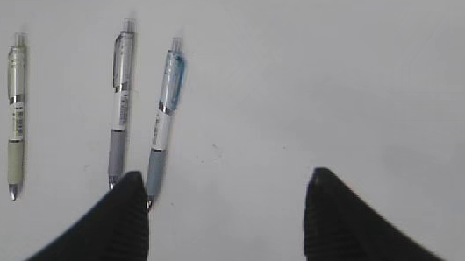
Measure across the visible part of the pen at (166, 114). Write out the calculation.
Actual size ≈ 14.5 cm
Edge pixels: (151, 205), (179, 39)
Size in the image = √((179 − 151)² + (205 − 39)²) = 168 px
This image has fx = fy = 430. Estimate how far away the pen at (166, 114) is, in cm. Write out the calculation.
Distance from the camera = focal length × actual size / size in the image = 430 × 14.5 / 168 = 37.1 cm
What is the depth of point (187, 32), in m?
0.358
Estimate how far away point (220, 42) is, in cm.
35.3
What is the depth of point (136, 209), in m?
0.105
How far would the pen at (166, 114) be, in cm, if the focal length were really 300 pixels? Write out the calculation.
Distance from the camera = focal length × actual size / size in the image = 300 × 14.5 / 168 = 25.9 cm
